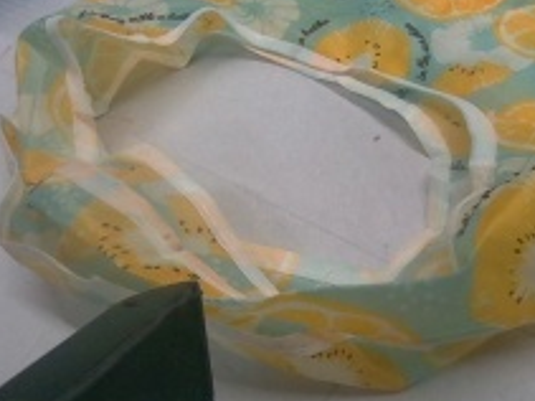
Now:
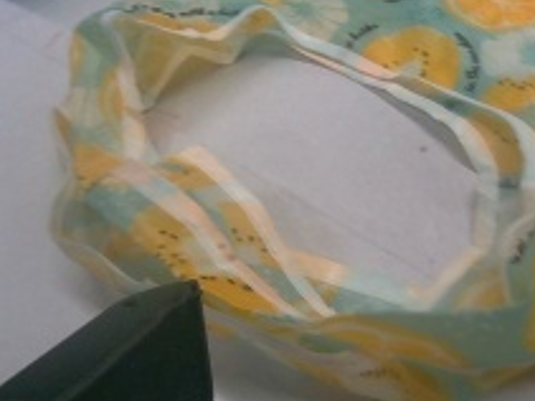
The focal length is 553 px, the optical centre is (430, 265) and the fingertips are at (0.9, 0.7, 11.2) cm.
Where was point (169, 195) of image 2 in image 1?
[112, 190]
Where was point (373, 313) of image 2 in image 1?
[315, 290]
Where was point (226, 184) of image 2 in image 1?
[175, 178]
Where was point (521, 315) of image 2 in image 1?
[463, 284]
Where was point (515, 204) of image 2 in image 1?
[465, 183]
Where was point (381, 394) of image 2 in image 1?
[336, 377]
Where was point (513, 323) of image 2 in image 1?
[456, 292]
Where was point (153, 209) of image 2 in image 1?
[96, 204]
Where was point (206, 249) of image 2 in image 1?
[151, 240]
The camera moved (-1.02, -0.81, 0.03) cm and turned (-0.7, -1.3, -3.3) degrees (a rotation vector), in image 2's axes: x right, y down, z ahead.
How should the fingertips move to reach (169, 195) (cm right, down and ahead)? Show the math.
In image 1: (112, 190)
Lens distortion: small
Without the rotation = (112, 190) rotated by (0.7, 1.3, 3.3) degrees = (133, 166)
Shift in x = 133 - 169 = -36 px
Pixels from centre = 133 - 430 = -297 px
Depth = (focal length × move right - pixels from centre × move ahead) / shift = (553 × (-1.02) - (-297) × 0.03) / (-36) = (-564.06 - (-8.91)) / (-36) = -555.15 / (-36) = 15.4 cm
Right of the camera = (x - centre x) × depth / focal length = (169 - 430) × 15.4 / 553 = -7.3 cm
Down from the camera = (y - centre y) × depth / focal length = (195 - 265) × 15.4 / 553 = -1.9 cm
From the fingertips = (right, down, depth) - fingertips = (-7.3, -1.9, 15.4) - (0.9, 0.7, 11.2) = (-8.2, -2.6, 4.2) cm
Between the fingers? no
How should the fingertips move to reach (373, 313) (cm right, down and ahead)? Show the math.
In image 1: (315, 290)
Lens distortion: small
Without the rotation = (315, 290) rotated by (0.7, 1.3, 3.3) degrees = (327, 277)
Shift in x = 327 - 373 = -46 px
Pixels from centre = 327 - 430 = -103 px
Depth = (focal length × move right - pixels from centre × move ahead) / shift = (553 × (-1.02) - (-103) × 0.03) / (-46) = (-564.06 - (-3.09)) / (-46) = -560.97 / (-46) = 12.2 cm
Right of the camera = (x - centre x) × depth / focal length = (373 - 430) × 12.2 / 553 = -1.3 cm
Down from the camera = (y - centre y) × depth / focal length = (313 - 265) × 12.2 / 553 = 1.1 cm
From the fingertips = (right, down, depth) - fingertips = (-1.3, 1.1, 12.2) - (0.9, 0.7, 11.2) = (-2.2, 0.4, 1.0) cm
Between the fingers? maybe
